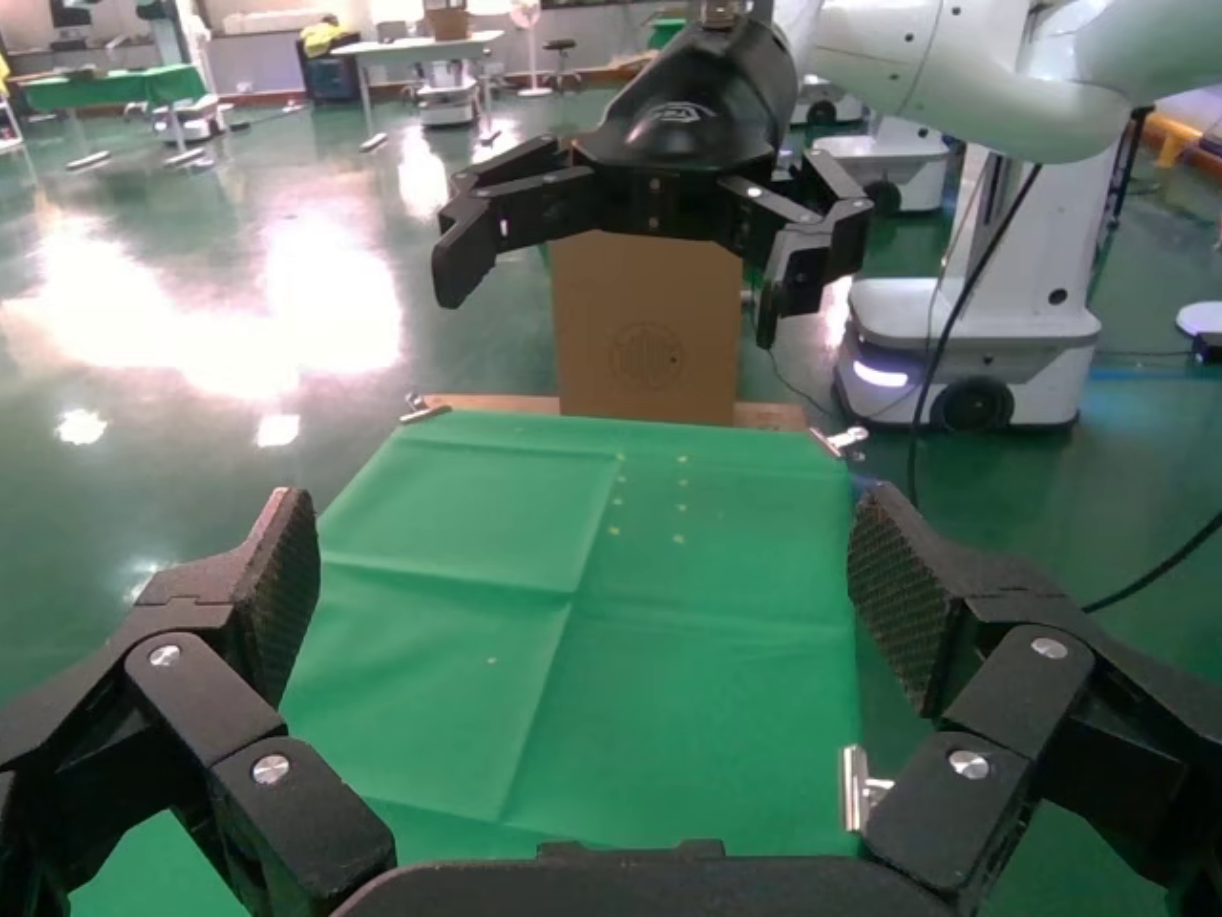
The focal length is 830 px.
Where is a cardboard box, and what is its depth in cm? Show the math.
Location: (648, 325)
Endpoints: (554, 326), (739, 331)
Size in the image = √((739 − 554)² + (331 − 326)²) = 185 px
Actual size ≈ 42.0 cm
Distance from the camera = focal length × actual size ÷ size in the image = 830 × 42.0 ÷ 185 = 188.4 cm
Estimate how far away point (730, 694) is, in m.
0.73
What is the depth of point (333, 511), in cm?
99.7
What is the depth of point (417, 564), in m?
0.90
